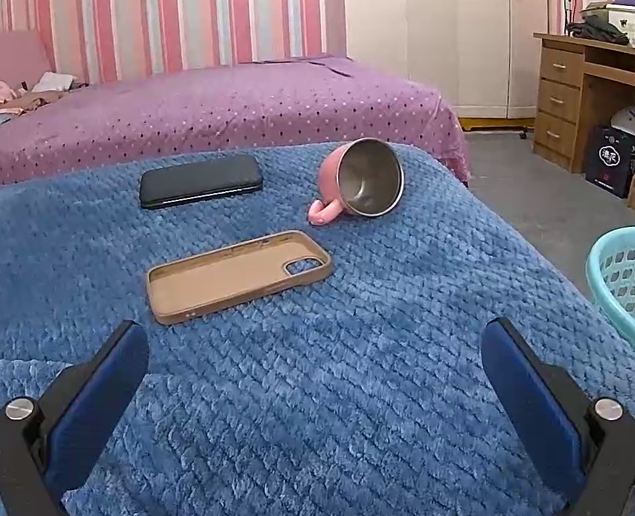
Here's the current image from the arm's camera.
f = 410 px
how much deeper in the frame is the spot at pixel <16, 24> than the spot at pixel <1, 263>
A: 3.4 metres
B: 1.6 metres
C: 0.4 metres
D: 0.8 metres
B
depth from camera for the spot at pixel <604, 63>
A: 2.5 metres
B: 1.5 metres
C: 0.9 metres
B
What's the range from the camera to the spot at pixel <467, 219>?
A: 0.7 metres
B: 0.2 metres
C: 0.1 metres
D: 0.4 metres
D
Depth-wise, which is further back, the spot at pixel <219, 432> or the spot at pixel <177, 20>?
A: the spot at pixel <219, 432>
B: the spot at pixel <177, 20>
B
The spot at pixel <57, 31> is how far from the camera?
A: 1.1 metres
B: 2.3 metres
B
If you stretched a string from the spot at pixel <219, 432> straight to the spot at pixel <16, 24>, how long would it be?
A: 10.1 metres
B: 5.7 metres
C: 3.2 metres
C
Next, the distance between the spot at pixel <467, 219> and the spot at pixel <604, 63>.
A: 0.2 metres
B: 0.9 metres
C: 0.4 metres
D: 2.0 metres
D
